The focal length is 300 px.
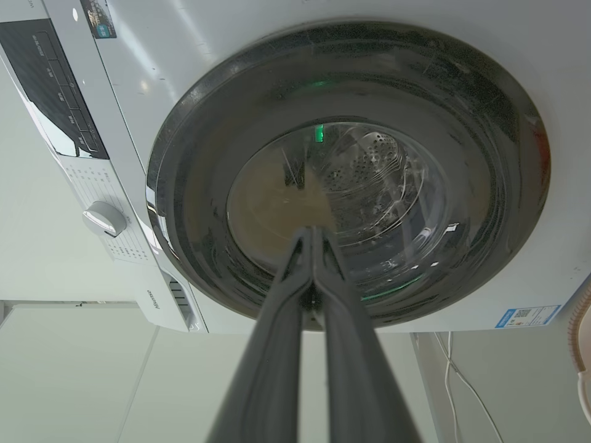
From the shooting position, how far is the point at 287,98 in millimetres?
289

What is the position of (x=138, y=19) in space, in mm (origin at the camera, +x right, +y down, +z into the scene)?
(-145, -187, 281)

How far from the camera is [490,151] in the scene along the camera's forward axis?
31.6 cm

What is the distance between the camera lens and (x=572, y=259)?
1.568 feet

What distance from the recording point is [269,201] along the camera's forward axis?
433 mm

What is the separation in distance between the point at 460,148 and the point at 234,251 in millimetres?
323

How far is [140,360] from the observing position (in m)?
1.507

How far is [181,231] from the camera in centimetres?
39.5

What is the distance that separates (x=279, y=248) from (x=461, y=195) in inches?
10.61

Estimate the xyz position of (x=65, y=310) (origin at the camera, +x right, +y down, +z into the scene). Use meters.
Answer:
(-1.217, 0.471, 1.638)

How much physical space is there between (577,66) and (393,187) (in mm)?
237

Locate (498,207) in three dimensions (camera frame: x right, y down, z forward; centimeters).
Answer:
(25.5, -1.8, 36.8)

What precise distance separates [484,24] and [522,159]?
145mm

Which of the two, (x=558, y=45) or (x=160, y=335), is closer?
(x=558, y=45)

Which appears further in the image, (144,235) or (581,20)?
(144,235)

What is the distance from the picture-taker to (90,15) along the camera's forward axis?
28.5cm

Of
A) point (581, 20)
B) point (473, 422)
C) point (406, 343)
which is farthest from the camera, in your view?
point (406, 343)

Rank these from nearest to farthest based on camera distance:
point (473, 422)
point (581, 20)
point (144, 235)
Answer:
1. point (581, 20)
2. point (144, 235)
3. point (473, 422)

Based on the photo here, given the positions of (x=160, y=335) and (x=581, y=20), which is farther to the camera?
(x=160, y=335)

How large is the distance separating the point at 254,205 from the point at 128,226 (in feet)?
0.688

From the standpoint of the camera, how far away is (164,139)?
1.024 feet

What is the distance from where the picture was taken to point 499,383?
81.0 centimetres

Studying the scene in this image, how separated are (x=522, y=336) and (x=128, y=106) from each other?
91.7cm
